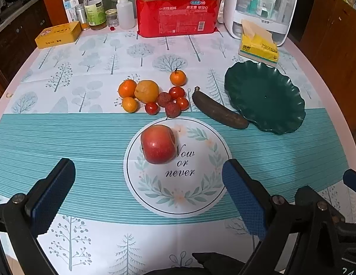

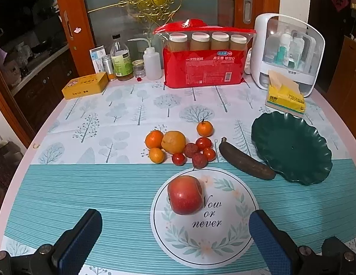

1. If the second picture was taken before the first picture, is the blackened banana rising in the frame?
yes
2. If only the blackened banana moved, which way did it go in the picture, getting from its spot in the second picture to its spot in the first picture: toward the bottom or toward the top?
toward the top
